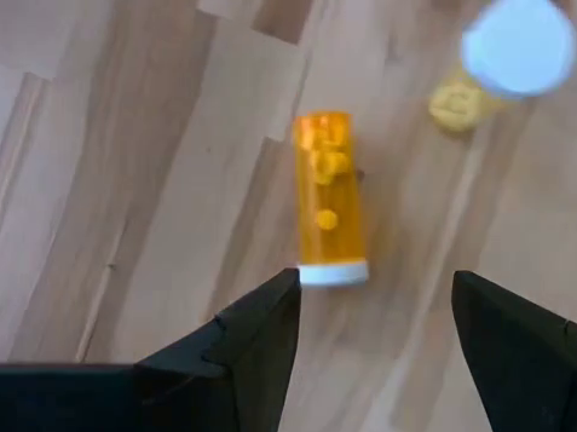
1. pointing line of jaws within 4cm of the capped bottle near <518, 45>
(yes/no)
No
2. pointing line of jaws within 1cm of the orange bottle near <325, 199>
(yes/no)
No
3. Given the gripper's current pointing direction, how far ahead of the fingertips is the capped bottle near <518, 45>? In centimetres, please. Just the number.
1.2
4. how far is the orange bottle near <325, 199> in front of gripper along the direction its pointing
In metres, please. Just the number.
0.038
